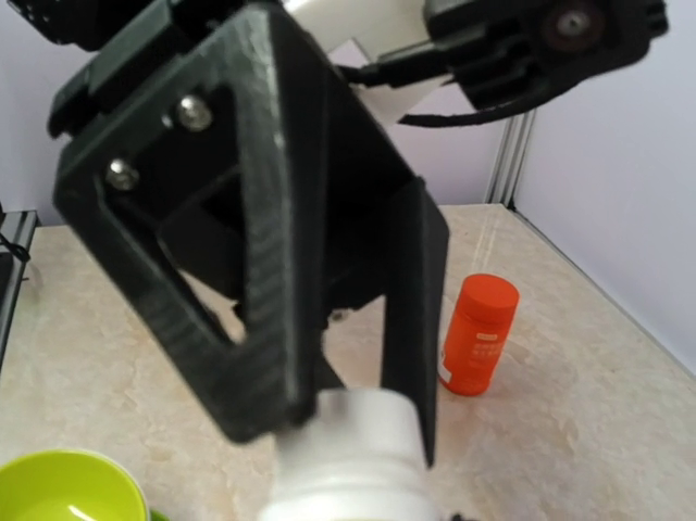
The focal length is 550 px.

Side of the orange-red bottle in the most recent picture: right.
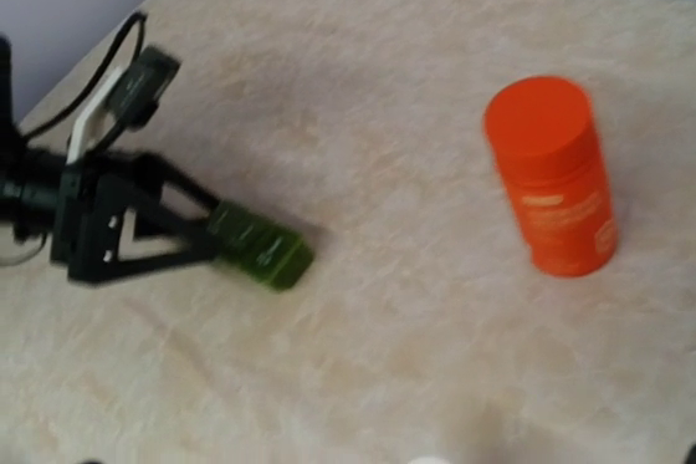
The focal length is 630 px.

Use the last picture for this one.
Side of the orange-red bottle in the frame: right.
